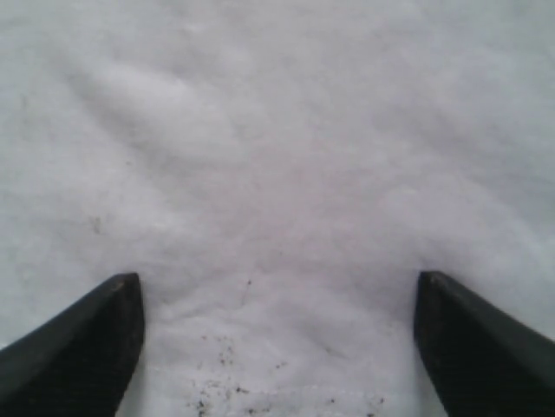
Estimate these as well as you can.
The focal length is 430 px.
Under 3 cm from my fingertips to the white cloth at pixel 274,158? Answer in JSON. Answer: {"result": false}
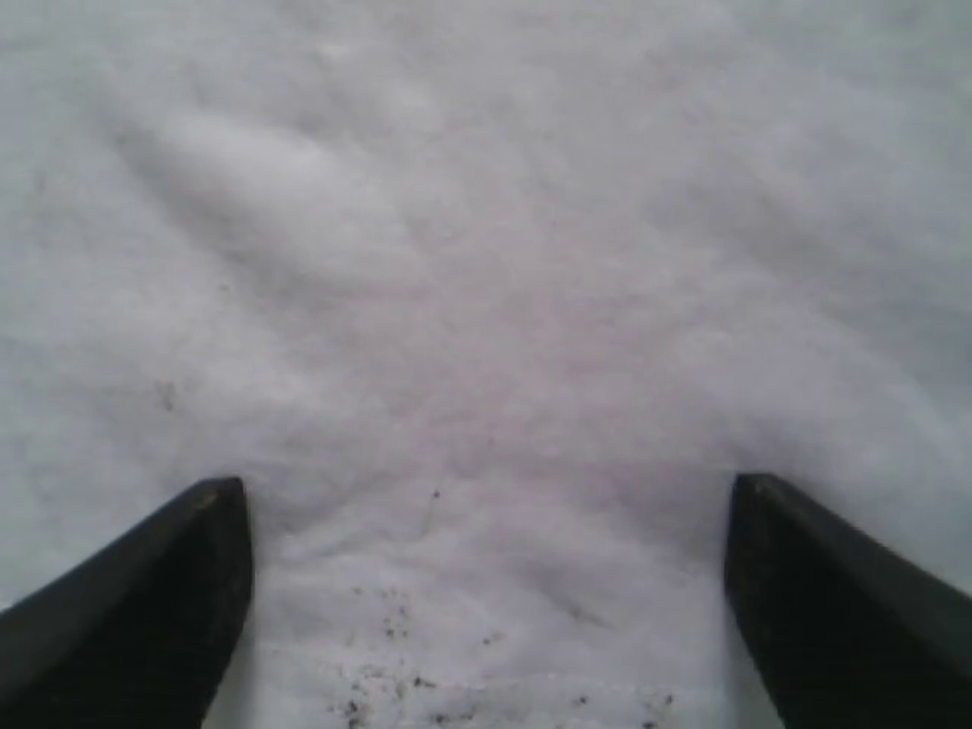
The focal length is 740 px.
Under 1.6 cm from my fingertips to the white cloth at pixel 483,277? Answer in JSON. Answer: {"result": false}
